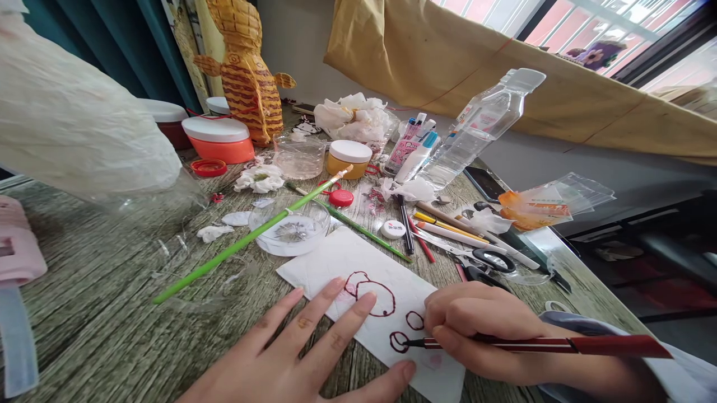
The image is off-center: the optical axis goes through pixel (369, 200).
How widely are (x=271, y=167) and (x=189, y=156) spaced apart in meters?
0.129

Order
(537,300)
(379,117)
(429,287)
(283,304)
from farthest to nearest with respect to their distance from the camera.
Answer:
(379,117), (537,300), (429,287), (283,304)

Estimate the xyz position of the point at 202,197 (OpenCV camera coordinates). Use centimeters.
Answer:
(-18.3, -0.5, 19.6)

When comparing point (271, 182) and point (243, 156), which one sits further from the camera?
point (243, 156)

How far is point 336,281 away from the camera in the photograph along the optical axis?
0.504 feet

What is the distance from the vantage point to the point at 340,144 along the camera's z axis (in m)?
0.264

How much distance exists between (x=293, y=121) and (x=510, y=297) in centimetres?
51.3

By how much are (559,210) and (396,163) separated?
0.252 meters

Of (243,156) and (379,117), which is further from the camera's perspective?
(379,117)

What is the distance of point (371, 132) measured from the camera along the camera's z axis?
296 millimetres

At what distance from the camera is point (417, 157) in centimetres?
27.7

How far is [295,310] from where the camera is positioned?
0.139 m

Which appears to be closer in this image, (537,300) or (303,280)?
(303,280)

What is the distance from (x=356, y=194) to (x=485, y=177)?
0.353 meters

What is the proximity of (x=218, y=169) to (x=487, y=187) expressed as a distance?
484mm

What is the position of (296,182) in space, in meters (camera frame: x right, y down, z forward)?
(-0.102, -0.034, 0.251)

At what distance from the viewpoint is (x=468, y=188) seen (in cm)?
38.0

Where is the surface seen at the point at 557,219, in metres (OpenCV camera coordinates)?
(0.283, 0.038, 0.269)

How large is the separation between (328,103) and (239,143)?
0.534 ft

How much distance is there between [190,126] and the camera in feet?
0.692

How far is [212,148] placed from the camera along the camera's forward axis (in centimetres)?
22.9

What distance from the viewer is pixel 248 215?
0.619 feet

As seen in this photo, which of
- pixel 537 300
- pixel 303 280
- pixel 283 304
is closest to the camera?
pixel 283 304
